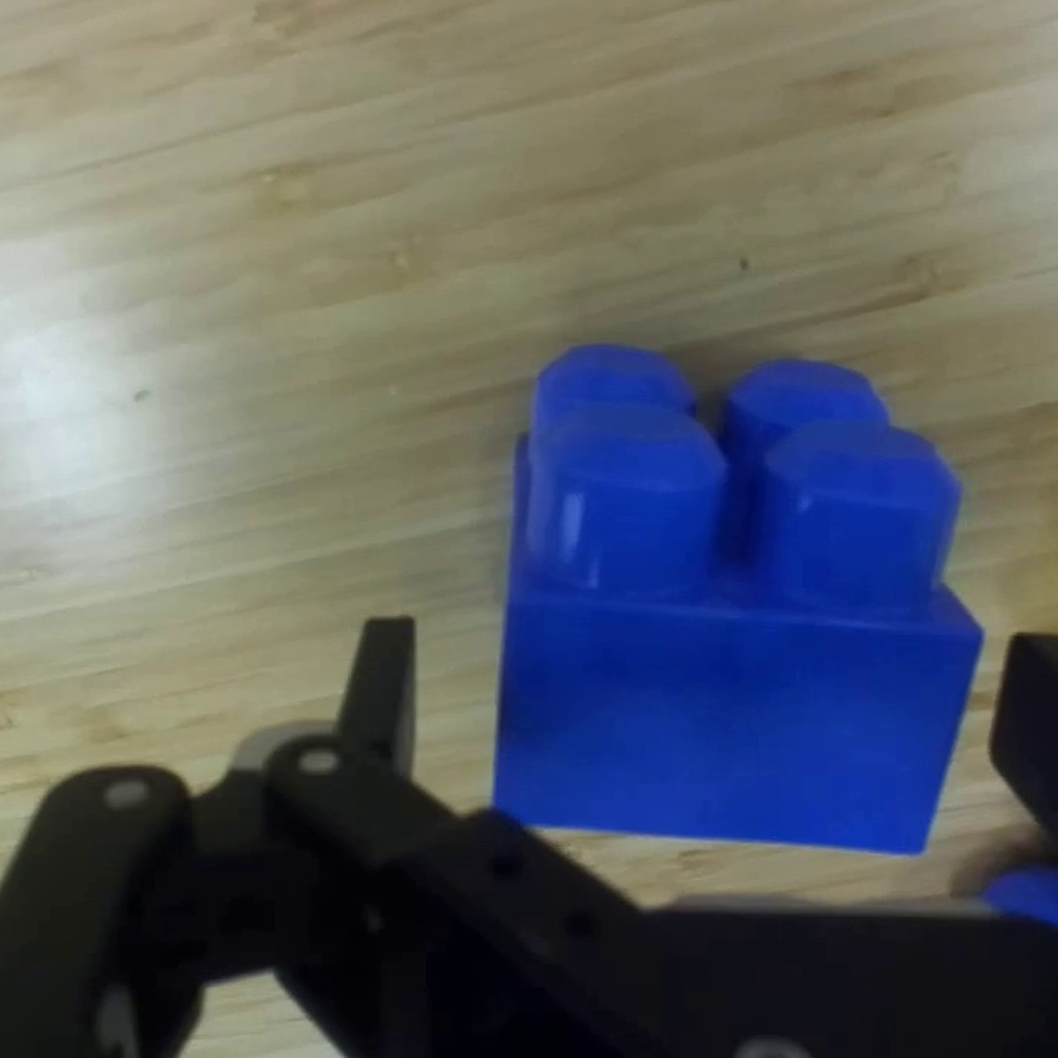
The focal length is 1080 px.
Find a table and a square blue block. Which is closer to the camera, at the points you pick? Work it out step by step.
Table: pixel (21, 193), depth: about 18.0 cm
Square blue block: pixel (735, 722), depth: about 14.6 cm
Depths: 14.6 < 18.0
Closer to the camera: square blue block
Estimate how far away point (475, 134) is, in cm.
17.4
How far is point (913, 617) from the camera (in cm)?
14.2
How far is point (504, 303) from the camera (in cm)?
18.5
